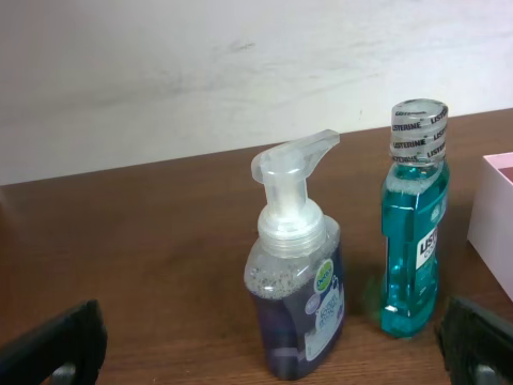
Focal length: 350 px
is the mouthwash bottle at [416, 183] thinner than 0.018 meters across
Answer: No.
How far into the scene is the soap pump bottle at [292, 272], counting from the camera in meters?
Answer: Approx. 0.201 meters.
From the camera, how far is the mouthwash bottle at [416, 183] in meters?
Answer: Approx. 0.205 meters.
